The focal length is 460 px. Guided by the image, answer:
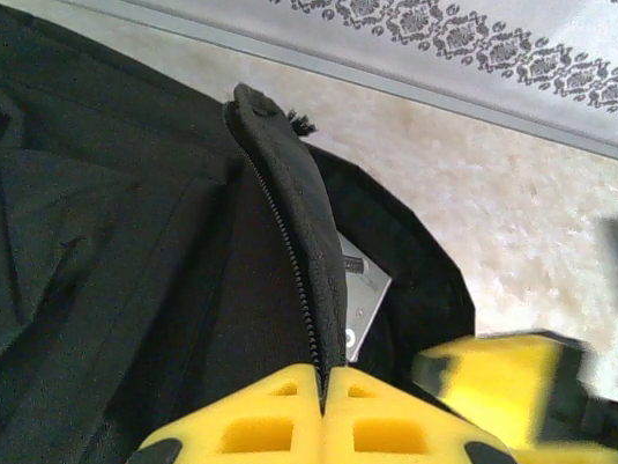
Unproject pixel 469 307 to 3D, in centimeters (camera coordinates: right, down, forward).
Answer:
(12.3, 5.7, 34.5)

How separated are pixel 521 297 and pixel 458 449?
495 mm

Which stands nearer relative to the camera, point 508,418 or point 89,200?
point 508,418

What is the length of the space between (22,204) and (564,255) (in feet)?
1.833

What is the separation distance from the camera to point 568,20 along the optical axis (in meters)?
0.474

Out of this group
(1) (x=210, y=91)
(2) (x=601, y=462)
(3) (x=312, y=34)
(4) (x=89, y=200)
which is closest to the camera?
(2) (x=601, y=462)

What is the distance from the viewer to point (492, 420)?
20.9 centimetres

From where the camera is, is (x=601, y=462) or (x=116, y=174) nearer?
(x=601, y=462)

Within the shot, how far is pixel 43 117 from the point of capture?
1.090 feet

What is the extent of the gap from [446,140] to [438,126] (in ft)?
0.065

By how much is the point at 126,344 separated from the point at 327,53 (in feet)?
1.304

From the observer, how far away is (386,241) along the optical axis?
379 mm

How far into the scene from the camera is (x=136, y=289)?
29.5 cm

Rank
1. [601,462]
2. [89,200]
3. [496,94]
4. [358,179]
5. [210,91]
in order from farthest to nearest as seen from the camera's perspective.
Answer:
[496,94]
[210,91]
[358,179]
[89,200]
[601,462]

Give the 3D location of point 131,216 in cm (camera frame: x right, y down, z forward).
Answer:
(-12.4, -1.1, 31.8)

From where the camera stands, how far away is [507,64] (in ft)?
1.767

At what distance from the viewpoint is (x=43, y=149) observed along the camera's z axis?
321mm

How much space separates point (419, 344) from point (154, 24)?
40.7 cm

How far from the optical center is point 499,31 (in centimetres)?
49.4

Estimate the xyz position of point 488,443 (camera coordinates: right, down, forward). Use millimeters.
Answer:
(25, 30, 63)

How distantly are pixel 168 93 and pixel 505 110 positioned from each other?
44.4 cm

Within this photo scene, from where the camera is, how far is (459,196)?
520 mm

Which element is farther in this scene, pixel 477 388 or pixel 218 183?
pixel 218 183
